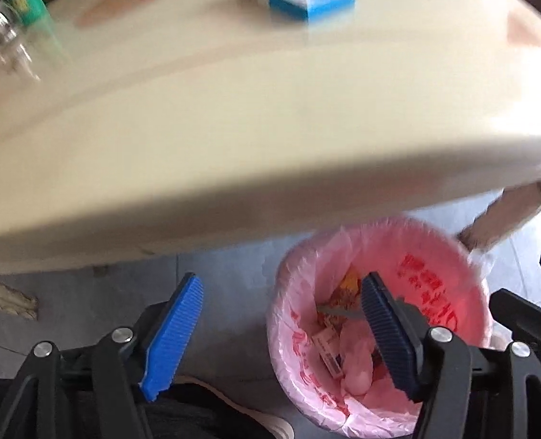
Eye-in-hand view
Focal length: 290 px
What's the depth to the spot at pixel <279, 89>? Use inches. I'd estimate 6.6 inches.
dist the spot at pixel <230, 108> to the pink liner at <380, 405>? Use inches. Around 14.6 inches.
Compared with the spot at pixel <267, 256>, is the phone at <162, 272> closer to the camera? This image doesn't seem to have a phone in it.
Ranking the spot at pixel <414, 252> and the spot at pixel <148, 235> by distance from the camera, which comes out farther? The farther one is the spot at pixel <414, 252>.
